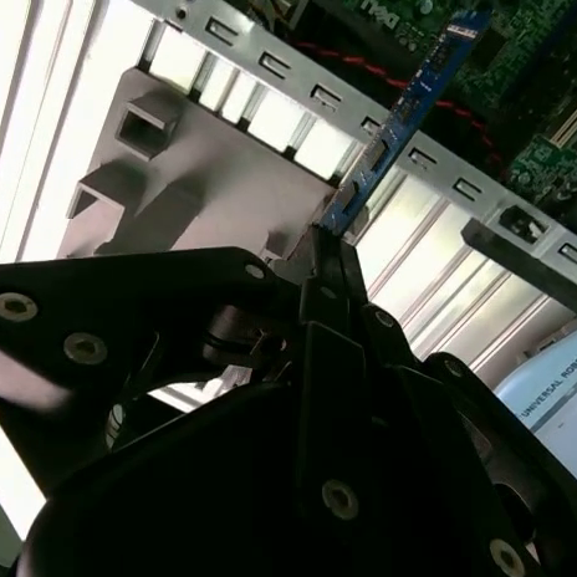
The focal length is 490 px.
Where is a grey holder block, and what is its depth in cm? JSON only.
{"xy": [149, 118], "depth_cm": 32.0}
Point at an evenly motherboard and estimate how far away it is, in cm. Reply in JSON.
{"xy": [563, 75], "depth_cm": 26.0}
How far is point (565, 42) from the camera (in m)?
0.276
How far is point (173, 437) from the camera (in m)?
0.072
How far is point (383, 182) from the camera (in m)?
0.370
